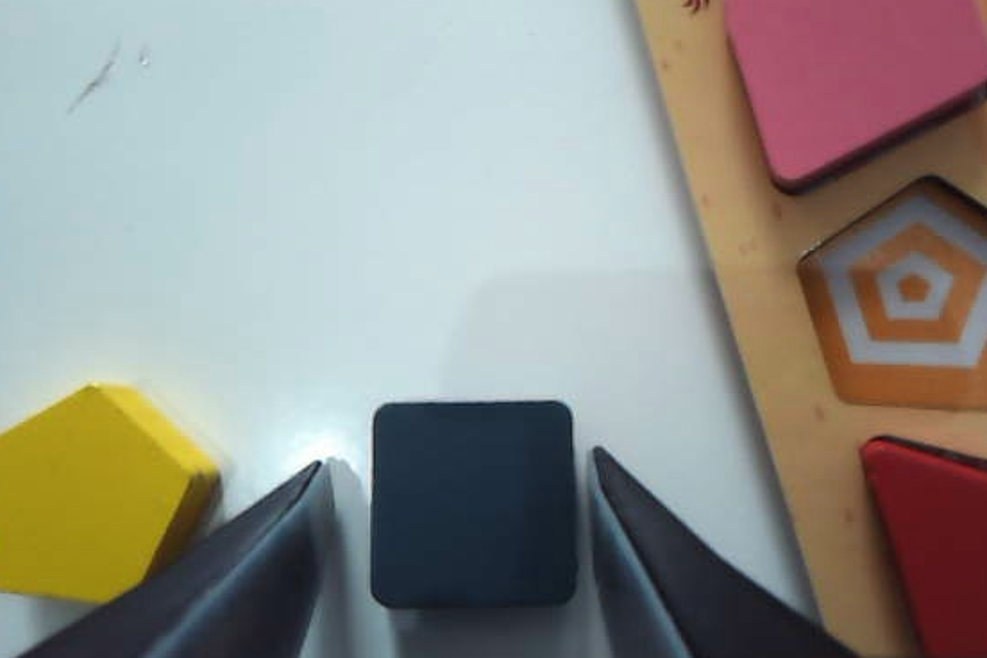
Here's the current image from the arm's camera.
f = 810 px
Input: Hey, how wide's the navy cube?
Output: around 1.2 inches
